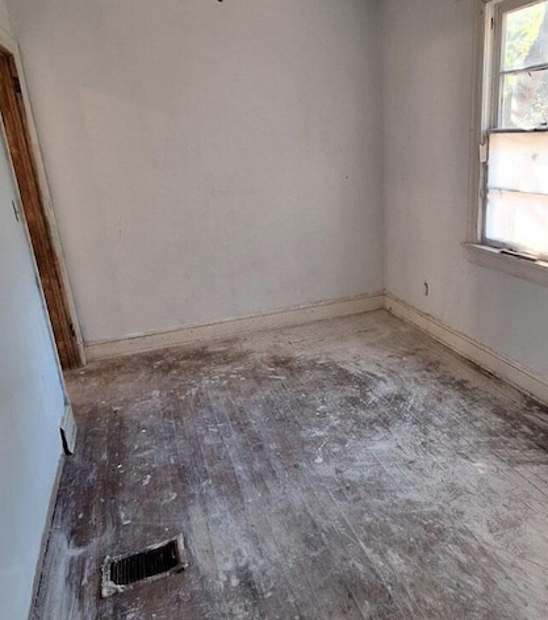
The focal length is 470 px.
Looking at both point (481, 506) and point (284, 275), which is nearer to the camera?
point (481, 506)

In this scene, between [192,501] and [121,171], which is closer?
[192,501]

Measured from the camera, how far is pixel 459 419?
2.56m

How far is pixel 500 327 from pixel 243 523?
6.34 feet

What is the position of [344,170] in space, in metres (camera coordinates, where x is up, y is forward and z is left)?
(1.15, 3.84, -0.59)

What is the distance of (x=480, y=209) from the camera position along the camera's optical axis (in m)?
2.90

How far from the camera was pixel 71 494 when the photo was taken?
2.25 meters

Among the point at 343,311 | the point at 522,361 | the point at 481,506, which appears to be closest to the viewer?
the point at 481,506

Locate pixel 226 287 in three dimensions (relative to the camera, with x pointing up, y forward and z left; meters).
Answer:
(0.19, 3.81, 0.37)

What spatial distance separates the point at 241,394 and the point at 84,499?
3.60 ft

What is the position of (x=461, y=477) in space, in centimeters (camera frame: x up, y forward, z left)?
(-76, 212, -86)

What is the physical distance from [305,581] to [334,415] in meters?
1.10

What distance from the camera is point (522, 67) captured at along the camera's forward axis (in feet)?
7.99

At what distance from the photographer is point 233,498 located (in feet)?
6.99

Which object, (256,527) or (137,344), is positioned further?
(137,344)

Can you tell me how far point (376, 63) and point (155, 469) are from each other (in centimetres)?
334

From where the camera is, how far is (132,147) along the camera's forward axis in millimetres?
3327

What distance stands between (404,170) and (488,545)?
2739 millimetres

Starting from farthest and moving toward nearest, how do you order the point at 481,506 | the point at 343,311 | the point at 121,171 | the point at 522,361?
the point at 343,311, the point at 121,171, the point at 522,361, the point at 481,506

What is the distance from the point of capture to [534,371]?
2.65 meters

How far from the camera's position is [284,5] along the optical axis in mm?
3366

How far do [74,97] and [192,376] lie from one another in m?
2.01

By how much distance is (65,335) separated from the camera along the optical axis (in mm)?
3489
